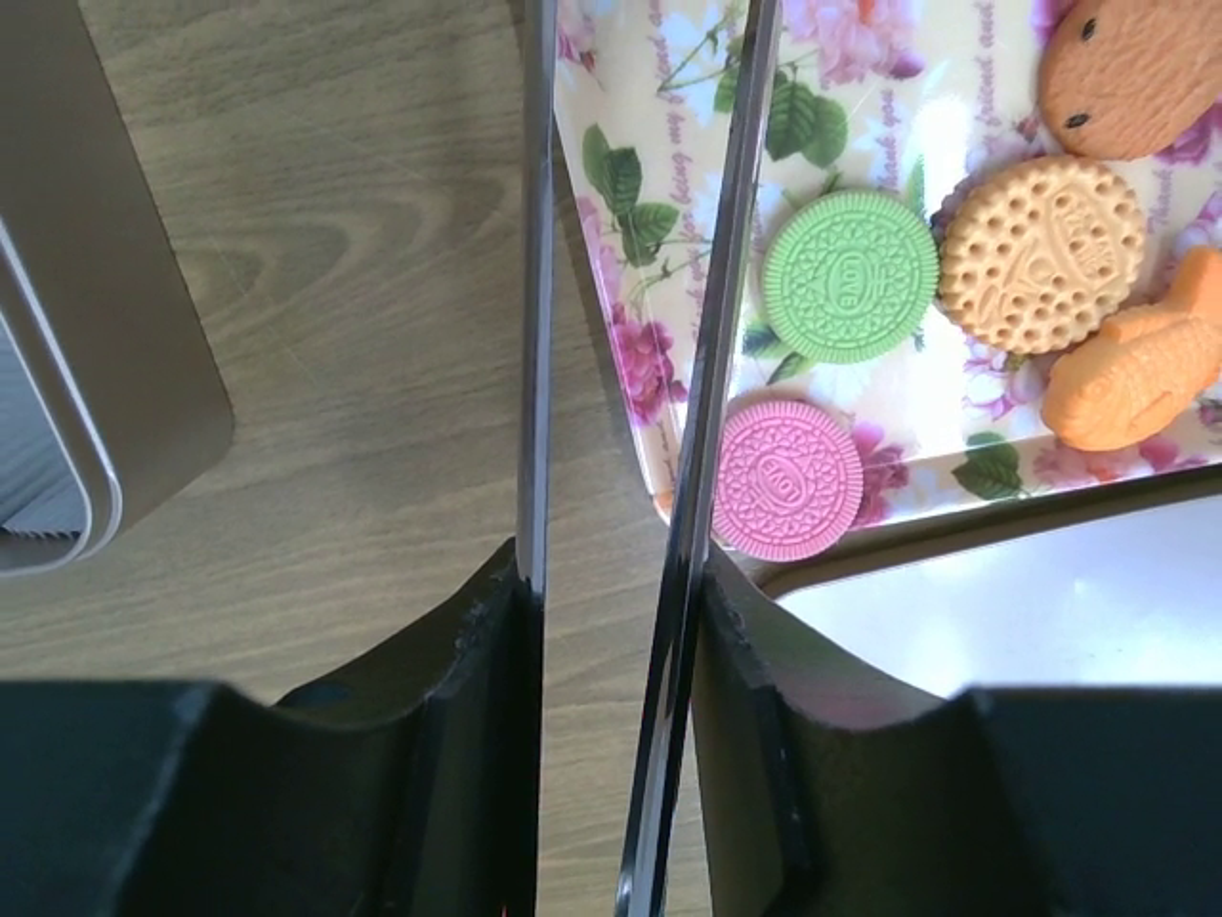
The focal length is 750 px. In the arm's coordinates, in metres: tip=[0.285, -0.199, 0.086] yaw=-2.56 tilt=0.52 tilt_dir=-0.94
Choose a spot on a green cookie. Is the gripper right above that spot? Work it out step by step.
Green cookie: pixel (850, 277)
Spot straight below the gripper: (618, 431)
Offset right in the picture ≈ 0.060 m
Offset up in the picture ≈ 0.046 m
Picture right, in the arm's axes = (cos(yaw), sin(yaw)) = (cos(-2.56), sin(-2.56)) = (-0.836, -0.549)
Picture up, in the arm's axes = (-sin(yaw), cos(yaw)) = (0.549, -0.836)
Move = offset right · picture right + offset up · picture up = 0.060 · (-0.836, -0.549) + 0.046 · (0.549, -0.836) = (-0.025, -0.071) m
Target = tip + move = (0.285, -0.199) + (-0.025, -0.071) = (0.260, -0.270) m
Length of the move = √((-0.025)² + (-0.071)²) = 0.075 m
Lined up (within 0.02 m)? 0.075 ≥ 0.02, so no
